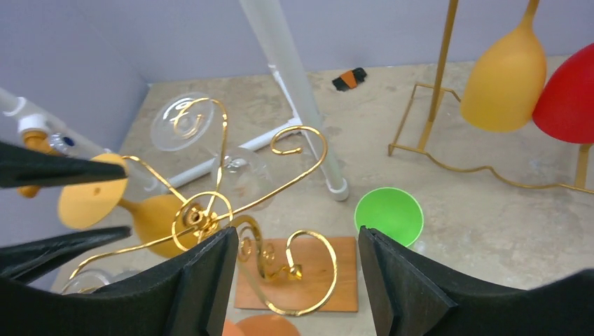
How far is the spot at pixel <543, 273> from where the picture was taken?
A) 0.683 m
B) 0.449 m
B
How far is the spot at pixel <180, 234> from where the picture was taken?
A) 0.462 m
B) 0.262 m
B
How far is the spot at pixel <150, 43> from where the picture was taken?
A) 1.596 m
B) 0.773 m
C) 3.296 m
B
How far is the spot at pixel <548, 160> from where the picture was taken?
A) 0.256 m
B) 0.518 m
B
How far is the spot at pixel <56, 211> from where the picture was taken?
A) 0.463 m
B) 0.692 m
B
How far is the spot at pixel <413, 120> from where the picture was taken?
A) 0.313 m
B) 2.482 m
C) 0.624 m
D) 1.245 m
C
